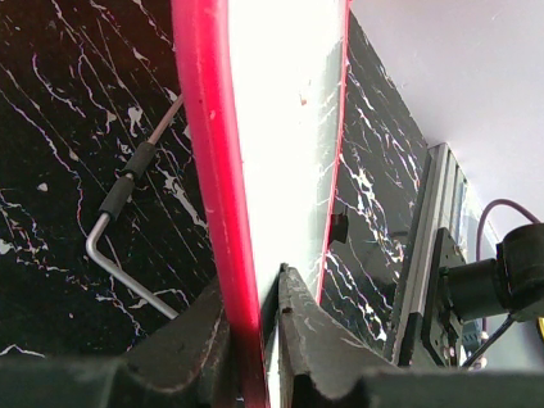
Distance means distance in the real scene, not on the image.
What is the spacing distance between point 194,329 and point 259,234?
2.5 cm

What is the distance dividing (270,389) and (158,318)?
164 millimetres

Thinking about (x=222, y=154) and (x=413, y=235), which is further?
(x=413, y=235)

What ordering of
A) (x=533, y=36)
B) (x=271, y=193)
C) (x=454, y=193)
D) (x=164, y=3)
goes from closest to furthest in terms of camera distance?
(x=271, y=193) < (x=164, y=3) < (x=533, y=36) < (x=454, y=193)

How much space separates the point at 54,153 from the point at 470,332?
53.6cm

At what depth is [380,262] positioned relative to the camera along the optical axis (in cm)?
49.9

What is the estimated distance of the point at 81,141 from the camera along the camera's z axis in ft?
0.879

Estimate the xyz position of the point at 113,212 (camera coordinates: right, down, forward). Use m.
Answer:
(-0.085, 0.005, 0.265)

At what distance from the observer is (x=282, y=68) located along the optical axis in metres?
0.126

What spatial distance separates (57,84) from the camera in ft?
0.877

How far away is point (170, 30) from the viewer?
0.357 metres

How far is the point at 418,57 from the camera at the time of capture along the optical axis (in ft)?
2.403

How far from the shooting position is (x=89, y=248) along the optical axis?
0.249 meters

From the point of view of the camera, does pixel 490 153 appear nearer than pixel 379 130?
No

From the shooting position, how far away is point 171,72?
1.128ft

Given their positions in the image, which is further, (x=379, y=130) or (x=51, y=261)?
(x=379, y=130)

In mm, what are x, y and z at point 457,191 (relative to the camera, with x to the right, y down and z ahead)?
(280, -18, 759)

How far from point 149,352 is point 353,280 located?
37.6 centimetres

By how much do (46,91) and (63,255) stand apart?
0.292 feet

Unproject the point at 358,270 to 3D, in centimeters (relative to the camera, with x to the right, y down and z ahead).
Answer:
(7.9, 6.1, 45.8)

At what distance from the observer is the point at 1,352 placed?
20.2cm

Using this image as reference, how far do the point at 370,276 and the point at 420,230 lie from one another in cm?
15.9

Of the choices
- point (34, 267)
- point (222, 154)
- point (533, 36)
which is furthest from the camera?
point (533, 36)
